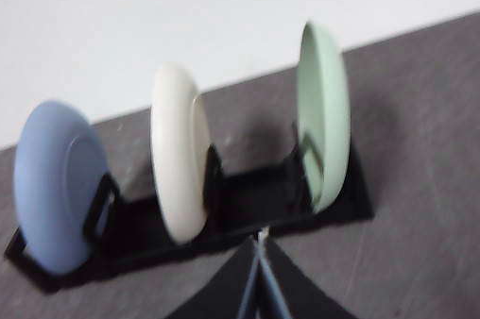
How far in front of the tool tip does the blue plate at column 58, row 183 sit along the tool axis, ignoring sideways offset?
Answer: About 10.8 inches
How far in front of the tool tip does the rack at column 253, row 193 sit along the tool axis, ignoring sideways offset?
Answer: About 14.8 inches
If you want to line up with the blue plate at column 58, row 183, is it a left or a right move?
Answer: Left
how far sideways is the rack at column 253, row 193 from the tool tip
Answer: 0.3 inches left
